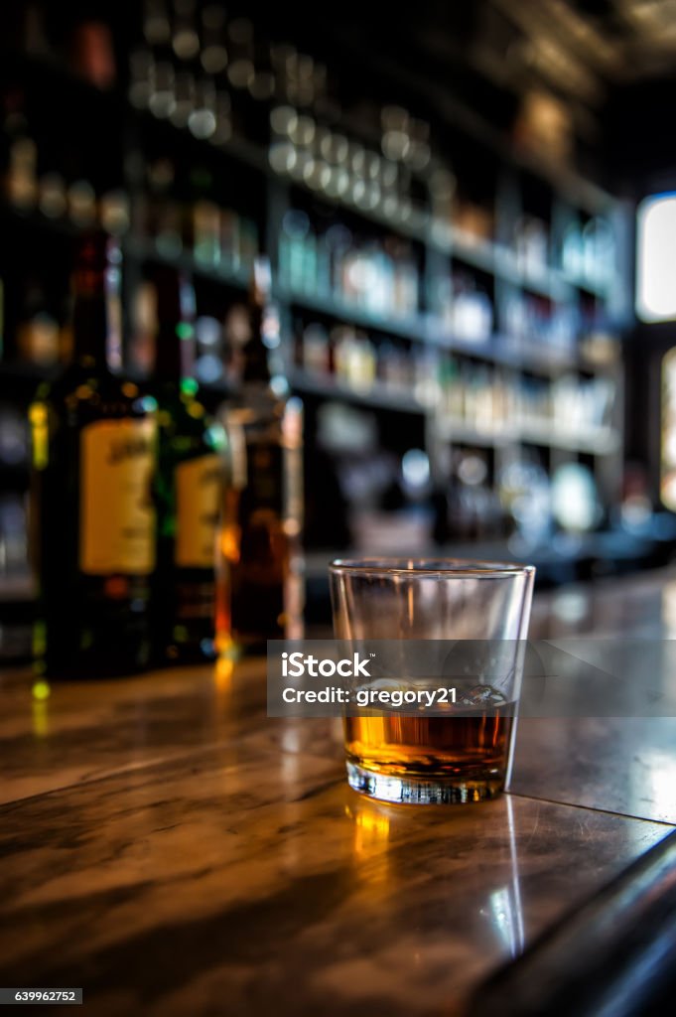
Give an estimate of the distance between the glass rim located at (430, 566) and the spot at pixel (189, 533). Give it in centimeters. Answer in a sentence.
The vector from the glass rim located at (430, 566) to the spot at pixel (189, 533) has a length of 30.2 centimeters.
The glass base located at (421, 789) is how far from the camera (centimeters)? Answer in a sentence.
In camera coordinates, the glass base located at (421, 789) has a depth of 59.6 centimeters.
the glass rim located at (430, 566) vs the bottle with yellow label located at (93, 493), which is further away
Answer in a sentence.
From the camera's viewpoint, the farther of the glass rim located at (430, 566) and the bottle with yellow label located at (93, 493) is the bottle with yellow label.
